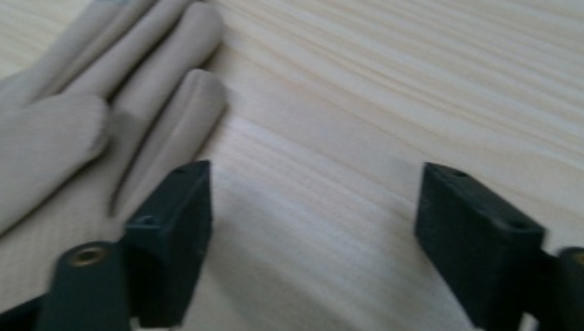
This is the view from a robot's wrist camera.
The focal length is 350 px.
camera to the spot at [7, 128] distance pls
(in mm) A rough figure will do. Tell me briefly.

That's 95 mm.

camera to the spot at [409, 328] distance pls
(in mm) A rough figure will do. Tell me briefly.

That's 98 mm.

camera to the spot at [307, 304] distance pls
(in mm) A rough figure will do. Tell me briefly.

That's 100 mm.

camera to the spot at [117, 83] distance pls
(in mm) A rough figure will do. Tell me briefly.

That's 115 mm.

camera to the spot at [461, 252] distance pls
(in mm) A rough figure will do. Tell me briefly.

That's 76 mm.

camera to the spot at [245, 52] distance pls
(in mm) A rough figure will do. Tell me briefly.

That's 139 mm.

